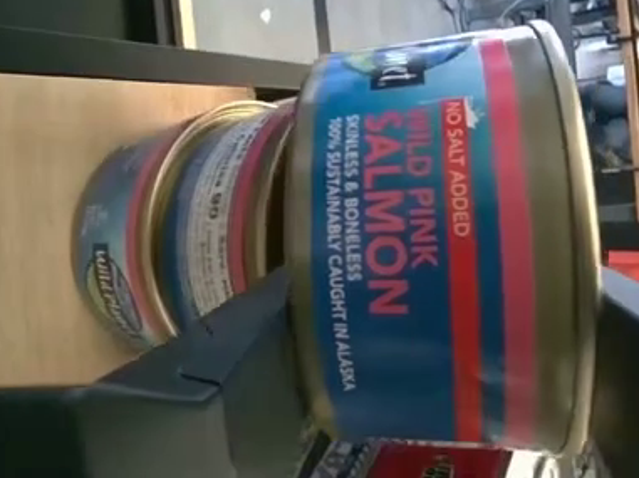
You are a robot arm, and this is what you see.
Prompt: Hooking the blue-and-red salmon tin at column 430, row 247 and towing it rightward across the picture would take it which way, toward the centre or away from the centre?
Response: Away from the centre.

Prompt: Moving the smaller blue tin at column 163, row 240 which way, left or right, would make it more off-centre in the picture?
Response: Left.

